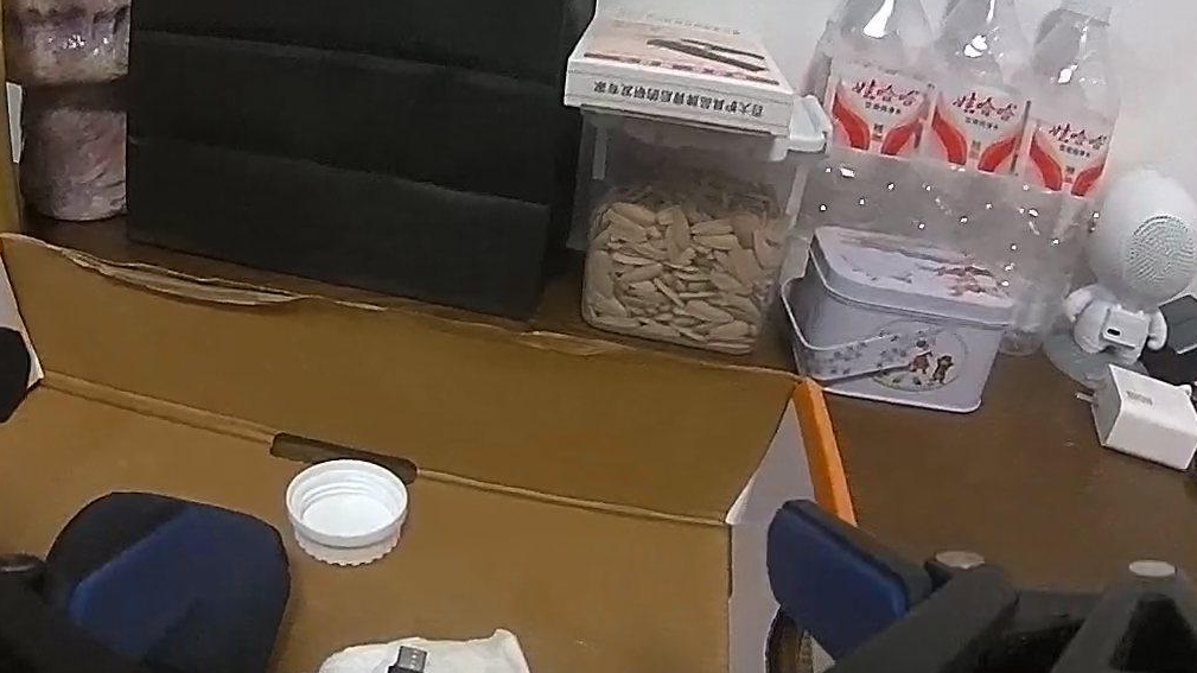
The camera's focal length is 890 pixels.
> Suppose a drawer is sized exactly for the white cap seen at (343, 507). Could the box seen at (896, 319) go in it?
No
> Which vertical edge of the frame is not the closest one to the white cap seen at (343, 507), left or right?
Right
